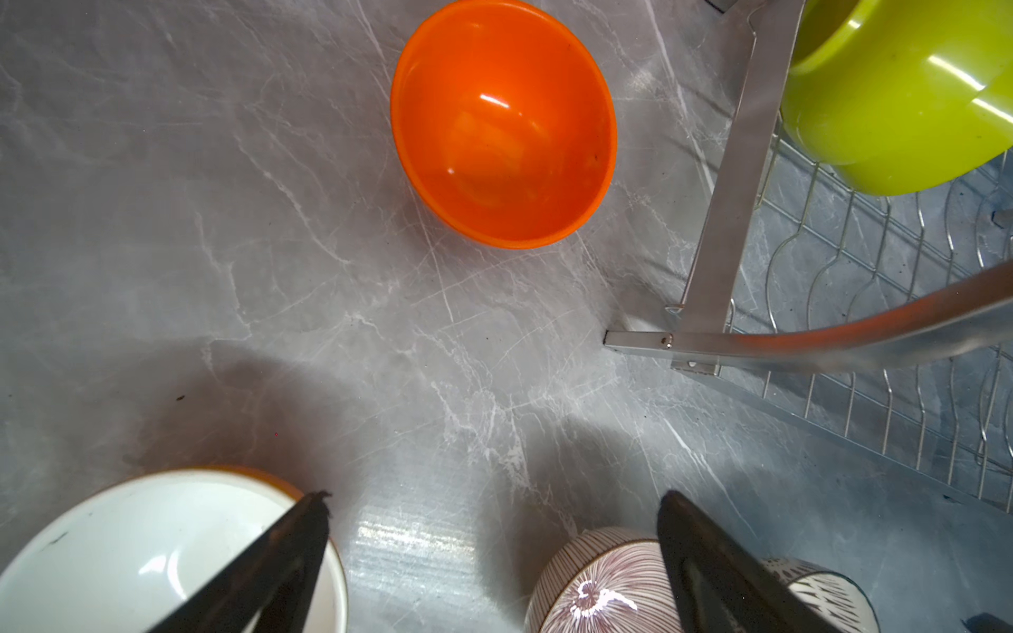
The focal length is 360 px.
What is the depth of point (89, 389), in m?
0.167
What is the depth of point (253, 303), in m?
0.185
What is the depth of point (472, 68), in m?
0.179
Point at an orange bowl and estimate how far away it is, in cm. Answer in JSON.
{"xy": [501, 123], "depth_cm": 19.7}
